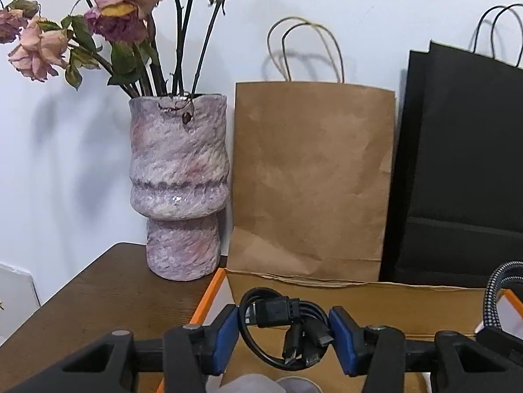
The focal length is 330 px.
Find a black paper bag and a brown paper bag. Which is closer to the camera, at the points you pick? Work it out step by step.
Black paper bag: pixel (489, 161), depth ≈ 31.5 cm
Brown paper bag: pixel (312, 146), depth ≈ 38.9 cm
Depths: 31.5 < 38.9
Closer: black paper bag
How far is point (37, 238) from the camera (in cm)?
59.0
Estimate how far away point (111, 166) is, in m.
0.501
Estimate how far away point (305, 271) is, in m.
0.422
